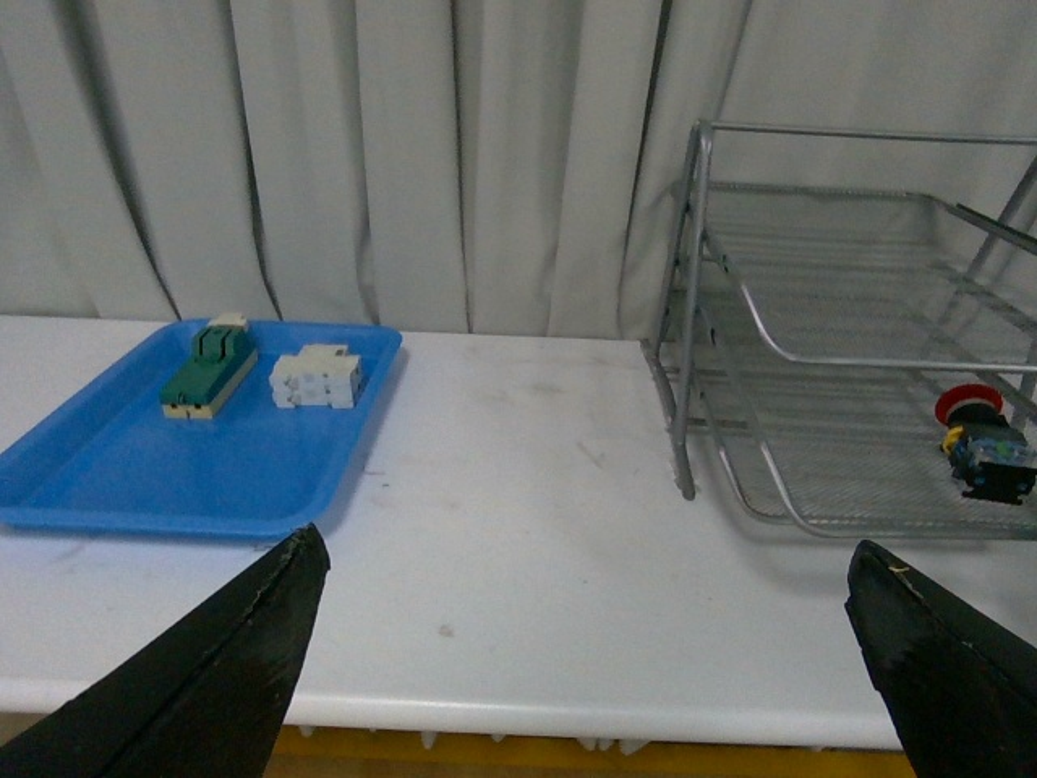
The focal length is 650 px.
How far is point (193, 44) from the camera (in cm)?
58.6
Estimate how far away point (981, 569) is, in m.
0.457
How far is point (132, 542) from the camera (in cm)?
46.0
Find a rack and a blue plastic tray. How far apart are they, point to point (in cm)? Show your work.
Rack: at (880, 279), depth ≈ 68.5 cm
Blue plastic tray: at (114, 465), depth ≈ 53.2 cm
Offset in the image plane ≈ 74.4 cm
Depth offset = 68.5 - 53.2 = 15.3 cm
Total distance = √(offset in the image plane² + depth offset²) = √(74.4² + 15.3²) = 76.0 cm
